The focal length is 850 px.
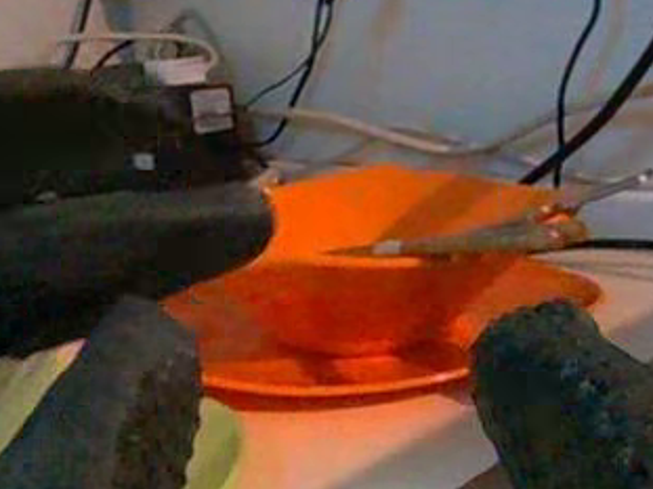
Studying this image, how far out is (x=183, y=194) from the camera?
16.4 centimetres

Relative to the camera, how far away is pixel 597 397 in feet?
0.263

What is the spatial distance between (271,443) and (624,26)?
0.978 ft

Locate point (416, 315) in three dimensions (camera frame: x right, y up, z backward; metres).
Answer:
(0.035, -0.028, -0.335)

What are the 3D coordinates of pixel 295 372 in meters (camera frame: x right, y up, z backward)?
(-0.013, -0.053, -0.351)

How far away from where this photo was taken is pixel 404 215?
1.478ft

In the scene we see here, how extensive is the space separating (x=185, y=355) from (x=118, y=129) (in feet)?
0.316

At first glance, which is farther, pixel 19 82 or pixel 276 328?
pixel 276 328

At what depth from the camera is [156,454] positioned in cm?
8.0

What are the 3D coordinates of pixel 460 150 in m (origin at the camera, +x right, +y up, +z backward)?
(0.085, 0.060, -0.544)

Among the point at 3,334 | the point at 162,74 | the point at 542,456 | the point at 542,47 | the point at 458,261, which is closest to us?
the point at 542,456

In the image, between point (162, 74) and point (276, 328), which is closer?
point (276, 328)

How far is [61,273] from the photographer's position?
0.148 m

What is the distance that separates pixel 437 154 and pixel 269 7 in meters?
0.207

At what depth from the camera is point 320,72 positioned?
0.641m

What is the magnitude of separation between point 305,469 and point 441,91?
33.3 cm

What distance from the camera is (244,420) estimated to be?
0.320 meters

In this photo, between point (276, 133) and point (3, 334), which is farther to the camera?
point (276, 133)

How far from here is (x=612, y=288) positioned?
431 millimetres

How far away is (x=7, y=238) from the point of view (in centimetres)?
14.4

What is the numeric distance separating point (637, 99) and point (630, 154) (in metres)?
0.031

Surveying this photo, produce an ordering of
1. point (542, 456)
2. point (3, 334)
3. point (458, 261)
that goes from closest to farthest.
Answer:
point (542, 456)
point (3, 334)
point (458, 261)

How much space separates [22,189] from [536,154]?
38.4 centimetres
